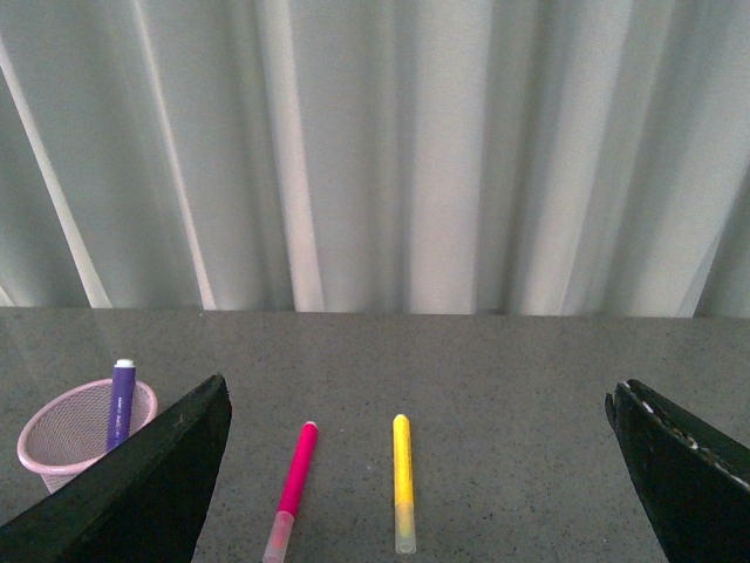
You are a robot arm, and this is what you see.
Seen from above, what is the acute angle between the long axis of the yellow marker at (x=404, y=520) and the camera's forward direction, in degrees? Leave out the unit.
1
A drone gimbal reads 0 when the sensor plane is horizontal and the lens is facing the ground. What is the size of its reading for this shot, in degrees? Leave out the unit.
61
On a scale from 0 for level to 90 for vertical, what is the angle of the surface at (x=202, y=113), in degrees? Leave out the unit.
86
